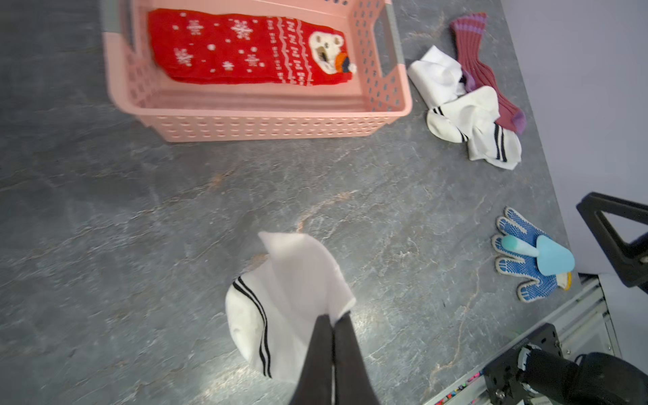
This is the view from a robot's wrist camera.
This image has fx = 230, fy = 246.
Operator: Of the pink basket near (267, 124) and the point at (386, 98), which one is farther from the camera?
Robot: The point at (386, 98), by depth.
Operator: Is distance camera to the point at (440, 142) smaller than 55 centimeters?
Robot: yes
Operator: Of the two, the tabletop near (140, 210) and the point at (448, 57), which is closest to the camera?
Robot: Pretty sure it's the tabletop near (140, 210).
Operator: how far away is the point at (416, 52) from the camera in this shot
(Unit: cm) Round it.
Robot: Maybe 42 centimeters.
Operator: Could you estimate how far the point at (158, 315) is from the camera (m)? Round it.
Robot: I'd say 0.23 meters.
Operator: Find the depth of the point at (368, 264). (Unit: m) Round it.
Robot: It's about 0.32 meters away.
